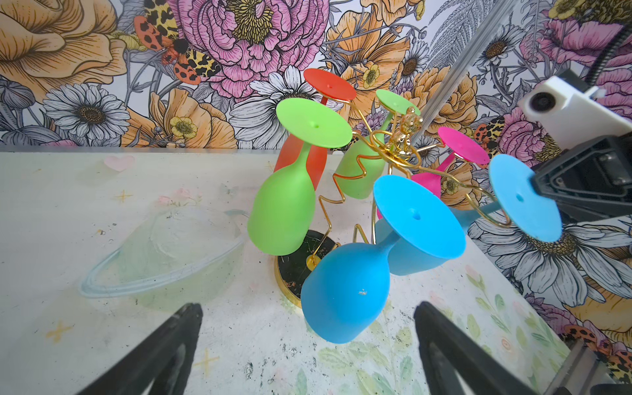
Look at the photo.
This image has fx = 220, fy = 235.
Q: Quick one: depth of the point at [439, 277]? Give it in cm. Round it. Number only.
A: 56
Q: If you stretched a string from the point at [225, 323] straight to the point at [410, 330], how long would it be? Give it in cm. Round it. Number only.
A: 35
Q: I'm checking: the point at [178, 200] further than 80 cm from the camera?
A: no
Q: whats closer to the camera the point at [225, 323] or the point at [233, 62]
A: point at [225, 323]
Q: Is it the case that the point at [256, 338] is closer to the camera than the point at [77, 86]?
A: yes
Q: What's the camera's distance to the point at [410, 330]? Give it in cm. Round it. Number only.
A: 44
